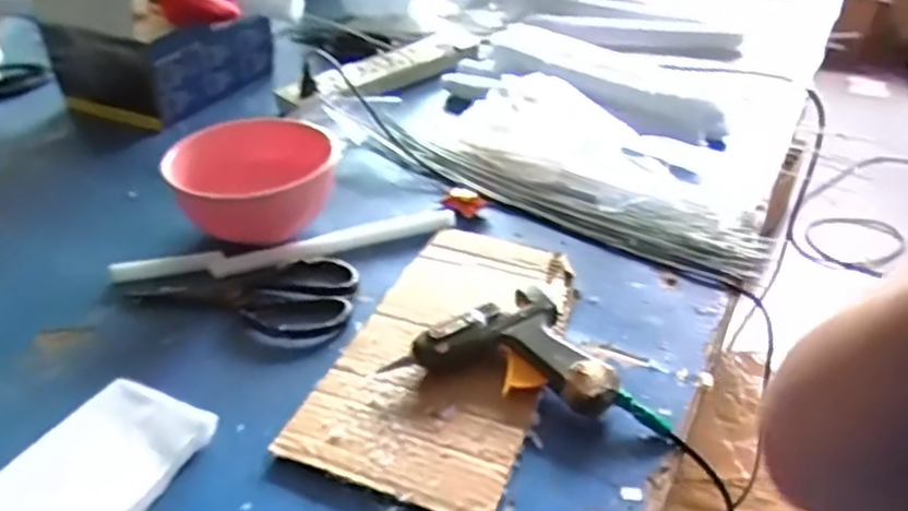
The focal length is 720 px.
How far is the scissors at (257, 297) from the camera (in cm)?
59.7
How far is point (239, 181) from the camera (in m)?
0.616
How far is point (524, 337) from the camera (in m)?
0.492
